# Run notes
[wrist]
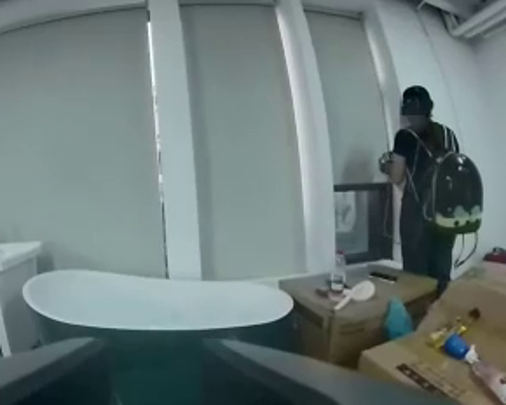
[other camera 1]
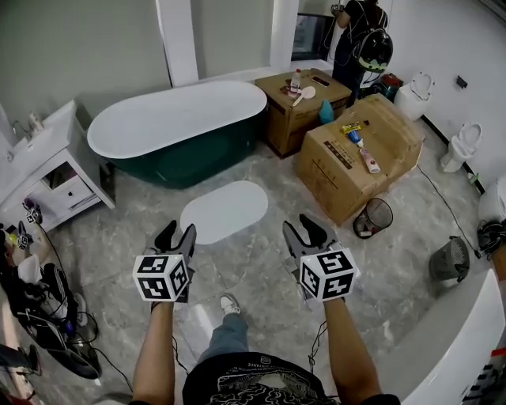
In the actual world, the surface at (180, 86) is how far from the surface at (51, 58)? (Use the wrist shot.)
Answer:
1.01 metres
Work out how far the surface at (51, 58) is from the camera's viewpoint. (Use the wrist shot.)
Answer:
1.38 metres
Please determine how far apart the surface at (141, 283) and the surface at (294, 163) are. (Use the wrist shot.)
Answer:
1.31 metres
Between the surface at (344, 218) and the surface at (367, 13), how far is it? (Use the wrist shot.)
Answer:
1.78 metres
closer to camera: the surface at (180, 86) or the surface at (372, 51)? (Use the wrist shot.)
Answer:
the surface at (180, 86)
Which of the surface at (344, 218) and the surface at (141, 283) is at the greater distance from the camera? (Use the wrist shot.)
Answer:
the surface at (344, 218)
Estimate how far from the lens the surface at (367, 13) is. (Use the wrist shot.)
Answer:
2.13 metres
